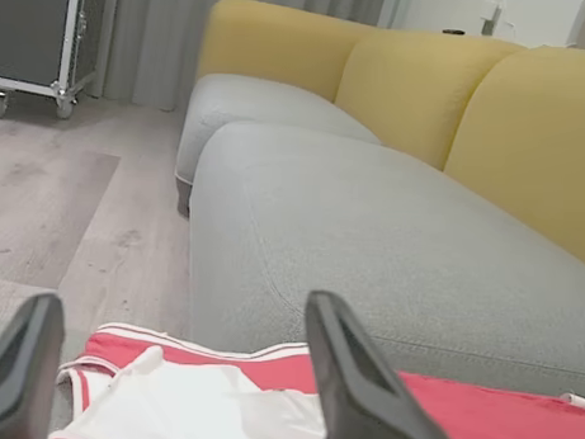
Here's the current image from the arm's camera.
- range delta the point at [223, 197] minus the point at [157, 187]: -1.001 m
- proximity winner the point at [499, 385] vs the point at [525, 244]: the point at [499, 385]
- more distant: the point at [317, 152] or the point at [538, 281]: the point at [317, 152]
